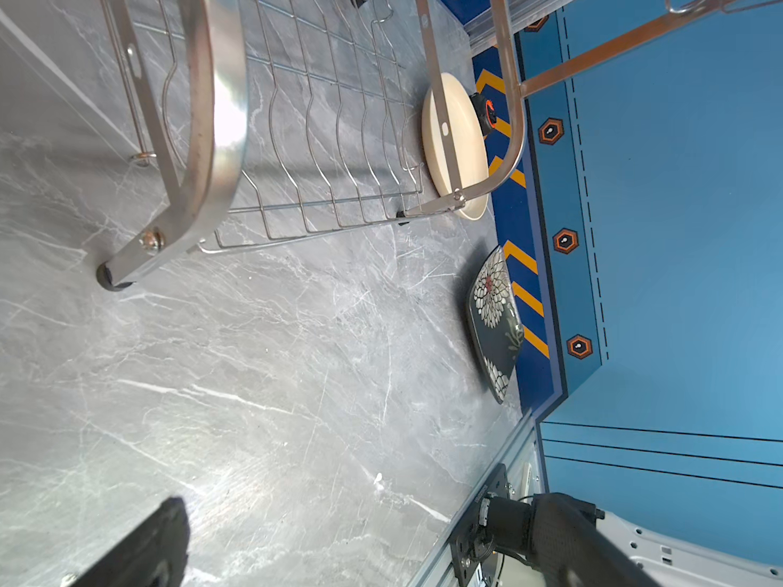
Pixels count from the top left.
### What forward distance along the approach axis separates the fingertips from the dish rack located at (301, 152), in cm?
28.3

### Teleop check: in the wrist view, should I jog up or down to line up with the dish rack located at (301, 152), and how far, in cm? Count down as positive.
-6.5

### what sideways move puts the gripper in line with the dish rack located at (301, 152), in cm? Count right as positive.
-5.2

